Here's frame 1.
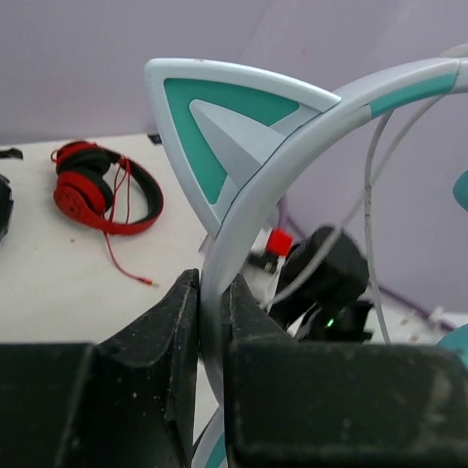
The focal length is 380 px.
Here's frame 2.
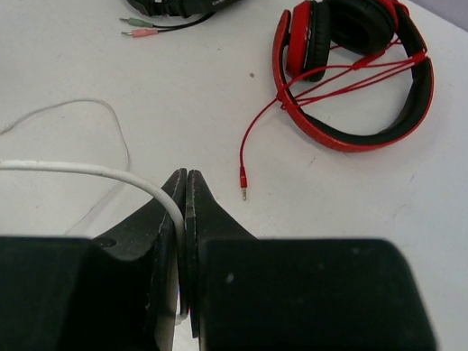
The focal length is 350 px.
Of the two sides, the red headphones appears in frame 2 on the right.
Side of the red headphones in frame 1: left.
